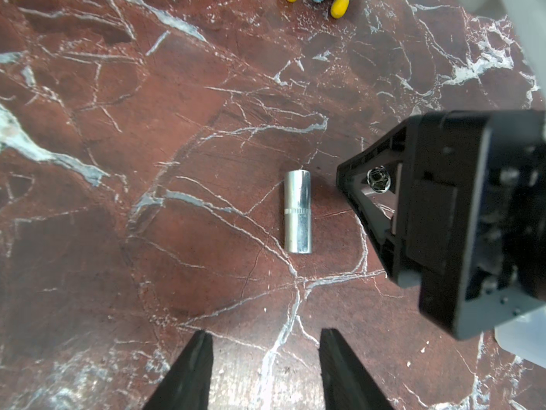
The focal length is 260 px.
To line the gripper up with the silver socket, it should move twenty millimetres right and four millimetres up.
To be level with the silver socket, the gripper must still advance seventy-one millimetres.
